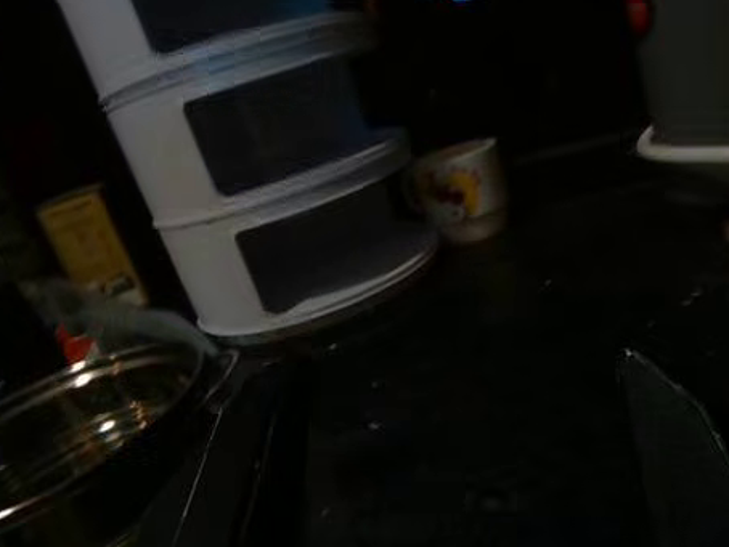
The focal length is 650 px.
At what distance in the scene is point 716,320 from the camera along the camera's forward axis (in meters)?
0.333

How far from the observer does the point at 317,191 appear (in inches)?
19.75

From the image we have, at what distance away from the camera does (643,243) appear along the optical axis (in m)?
0.457

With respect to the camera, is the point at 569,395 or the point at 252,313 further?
the point at 252,313

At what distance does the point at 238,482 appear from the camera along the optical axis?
76 millimetres

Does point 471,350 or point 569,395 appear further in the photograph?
point 471,350

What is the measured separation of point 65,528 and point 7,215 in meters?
0.500

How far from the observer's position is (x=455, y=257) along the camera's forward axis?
0.565 metres

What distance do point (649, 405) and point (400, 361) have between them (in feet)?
1.046

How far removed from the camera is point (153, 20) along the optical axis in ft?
1.572

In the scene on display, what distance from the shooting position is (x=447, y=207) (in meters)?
0.587

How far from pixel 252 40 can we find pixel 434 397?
0.290 metres

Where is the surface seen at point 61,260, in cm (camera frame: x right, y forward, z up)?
(-32.9, 73.5, 1.4)

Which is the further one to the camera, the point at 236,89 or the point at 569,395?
the point at 236,89

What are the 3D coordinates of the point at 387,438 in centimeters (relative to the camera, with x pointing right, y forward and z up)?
(1.2, 33.0, -8.3)

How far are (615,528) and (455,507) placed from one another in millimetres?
65

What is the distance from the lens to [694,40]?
447 millimetres

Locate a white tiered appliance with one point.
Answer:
(238, 141)
